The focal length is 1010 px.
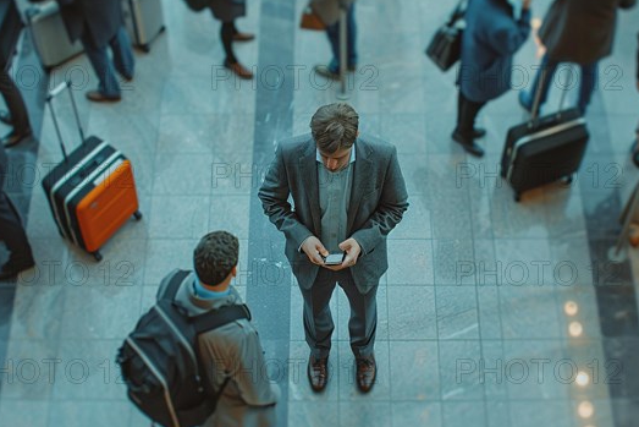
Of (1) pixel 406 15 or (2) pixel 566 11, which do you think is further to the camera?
(1) pixel 406 15

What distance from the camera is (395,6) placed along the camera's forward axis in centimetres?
811

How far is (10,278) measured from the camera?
21.6 feet

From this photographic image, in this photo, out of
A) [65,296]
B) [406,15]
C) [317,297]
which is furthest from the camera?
[406,15]

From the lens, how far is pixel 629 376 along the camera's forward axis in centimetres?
619

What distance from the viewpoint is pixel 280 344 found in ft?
17.8

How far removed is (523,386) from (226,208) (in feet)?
6.79

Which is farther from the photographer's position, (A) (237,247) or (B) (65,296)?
(B) (65,296)

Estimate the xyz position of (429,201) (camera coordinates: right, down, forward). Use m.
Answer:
(0.64, -0.07, 5.92)

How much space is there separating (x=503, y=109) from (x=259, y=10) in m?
2.10

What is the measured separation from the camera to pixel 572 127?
6.84 metres

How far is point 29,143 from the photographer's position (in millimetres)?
7284

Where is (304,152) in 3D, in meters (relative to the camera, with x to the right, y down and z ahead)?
(-0.07, -0.28, 4.71)

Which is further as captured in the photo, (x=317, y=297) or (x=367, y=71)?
(x=367, y=71)

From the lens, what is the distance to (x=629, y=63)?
310 inches

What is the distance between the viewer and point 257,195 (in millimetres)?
5136

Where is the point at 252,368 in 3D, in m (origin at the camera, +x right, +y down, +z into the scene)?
(-0.31, 0.71, 4.60)

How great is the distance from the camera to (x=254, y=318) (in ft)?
16.7

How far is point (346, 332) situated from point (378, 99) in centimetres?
214

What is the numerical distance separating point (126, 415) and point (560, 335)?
106 inches

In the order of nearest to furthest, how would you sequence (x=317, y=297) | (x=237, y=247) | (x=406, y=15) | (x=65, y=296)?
(x=237, y=247) → (x=317, y=297) → (x=65, y=296) → (x=406, y=15)

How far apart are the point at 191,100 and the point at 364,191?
2.91 meters

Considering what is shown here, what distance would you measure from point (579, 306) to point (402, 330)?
1474 millimetres
